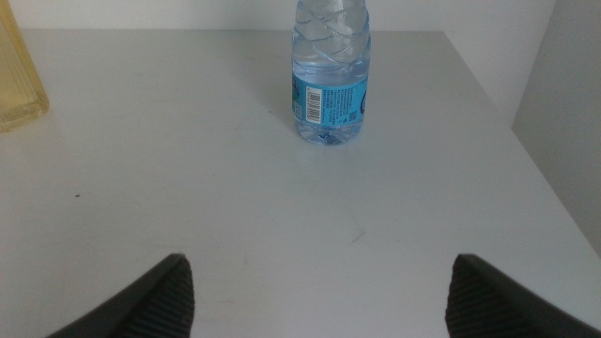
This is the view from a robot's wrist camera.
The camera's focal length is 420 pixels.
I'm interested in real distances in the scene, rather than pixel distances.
Straight-line distance, point x=392, y=173 to point x=522, y=261: 0.112 m.
Seen from the camera, point x=407, y=282 lies at a depth of 0.255 m.
Measured from the camera, point x=392, y=173 is 0.339 m away.
Seen from the camera, point x=562, y=227 lies at a depth of 0.288 m.
